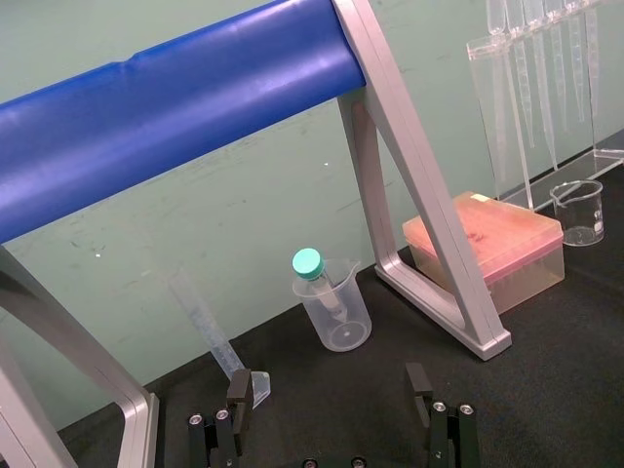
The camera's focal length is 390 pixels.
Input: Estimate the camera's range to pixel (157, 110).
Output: 0.221 m.
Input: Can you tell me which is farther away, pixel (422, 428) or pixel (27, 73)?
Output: Pixel (27, 73).
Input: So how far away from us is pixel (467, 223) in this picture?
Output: 0.343 m.
